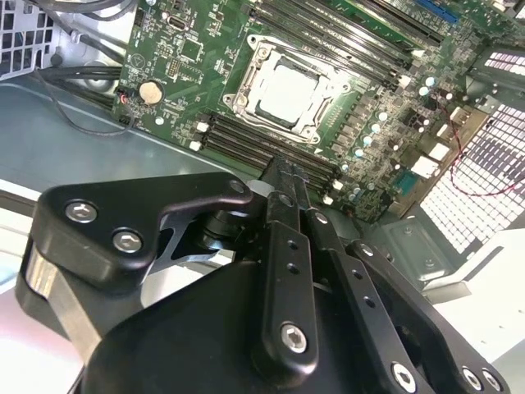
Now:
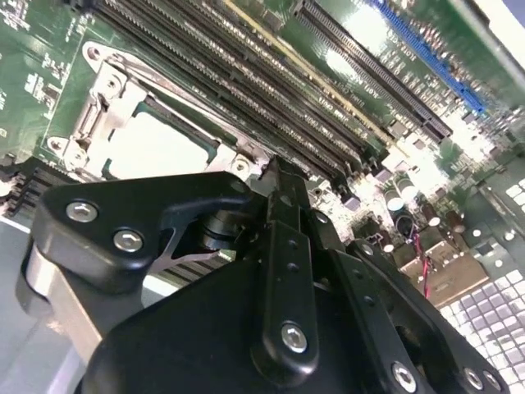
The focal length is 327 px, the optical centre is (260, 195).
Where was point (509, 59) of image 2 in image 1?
out of view
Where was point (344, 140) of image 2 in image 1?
[387, 58]
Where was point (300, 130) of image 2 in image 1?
[362, 59]
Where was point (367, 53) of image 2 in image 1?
[390, 5]
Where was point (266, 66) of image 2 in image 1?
[340, 27]
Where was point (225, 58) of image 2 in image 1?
[319, 27]
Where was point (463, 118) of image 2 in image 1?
[448, 31]
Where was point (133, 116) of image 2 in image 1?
[274, 69]
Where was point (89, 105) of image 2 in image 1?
[250, 68]
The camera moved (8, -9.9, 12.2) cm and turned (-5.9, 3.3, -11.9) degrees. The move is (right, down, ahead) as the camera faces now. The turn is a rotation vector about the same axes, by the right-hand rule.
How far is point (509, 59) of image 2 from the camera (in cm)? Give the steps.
In image 1: out of view, so can't triangulate
Depth by eye ≈ 7.1 cm
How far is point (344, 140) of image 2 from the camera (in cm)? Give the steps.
In image 1: (387, 58)
Lens distortion: small
Corrected for the turn = (387, 58) rotated by (5.9, -3.3, 11.9) degrees = (400, 49)
Disparity in y = 49 − 140 = -91 px
Pixels from centre = 49 − 195 = -146 px
Depth = (focal length × move down − pixels from centre × move ahead) / disparity = (327 × (-9.9) − (-146) × 12.2) / (-91) = (-3237.3 − (-1781.2)) / (-91) = -1456.1 / (-91) = 16.0 cm
